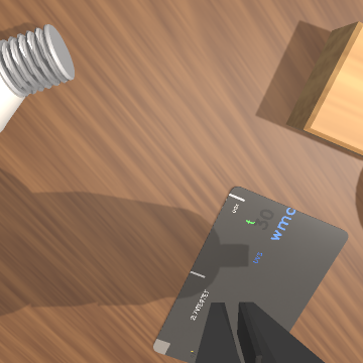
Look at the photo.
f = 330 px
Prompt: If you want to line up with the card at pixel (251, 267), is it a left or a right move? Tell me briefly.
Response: Horizontally, the card at pixel (251, 267) is offset from the gripper to the right.

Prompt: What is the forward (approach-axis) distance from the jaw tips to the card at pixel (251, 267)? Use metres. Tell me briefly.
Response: To be level with the card at pixel (251, 267), the gripper must still advance 0.024 m.

